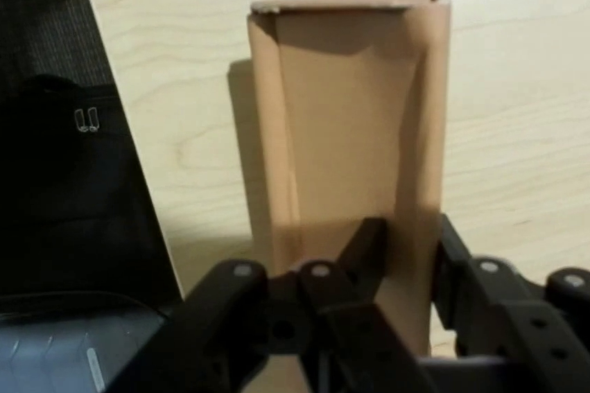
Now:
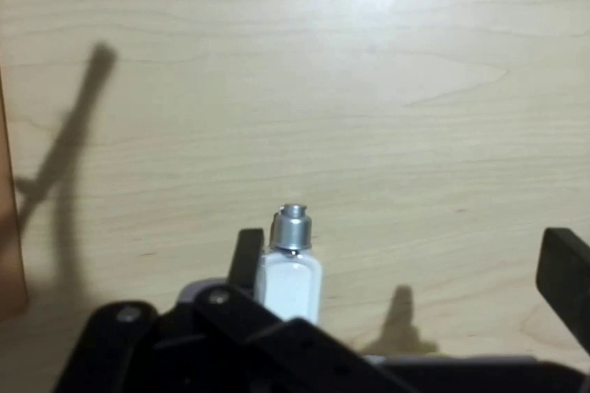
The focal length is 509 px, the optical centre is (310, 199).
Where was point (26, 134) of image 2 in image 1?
hidden
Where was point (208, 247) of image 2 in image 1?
[582, 209]
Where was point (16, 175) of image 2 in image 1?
hidden
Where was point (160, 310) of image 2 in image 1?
[530, 276]
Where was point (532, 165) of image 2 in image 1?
out of view
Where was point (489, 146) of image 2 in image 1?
out of view
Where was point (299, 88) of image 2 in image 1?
out of view
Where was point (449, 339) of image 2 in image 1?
out of view
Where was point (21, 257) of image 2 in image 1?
hidden
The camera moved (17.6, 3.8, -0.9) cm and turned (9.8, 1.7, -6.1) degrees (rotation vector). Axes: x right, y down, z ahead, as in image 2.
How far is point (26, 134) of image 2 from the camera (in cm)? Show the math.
In image 1: hidden, so can't triangulate
Depth ≈ 24.8 cm
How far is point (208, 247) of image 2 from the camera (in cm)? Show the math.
In image 1: (582, 209)
Lens distortion: small
Corrected for the turn = (582, 209) rotated by (-9.8, -1.7, 6.1) degrees = (562, 325)
Shift in x = 562 − 208 = 354 px
Pixels from centre = 562 − 310 = 252 px
Depth = (focal length × move right − pixels from centre × move ahead) / shift = (509 × 17.6 − 252 × (-0.9)) / 354 = (8958.4 − (-226.8)) / 354 = 9185.2 / 354 = 25.9 cm
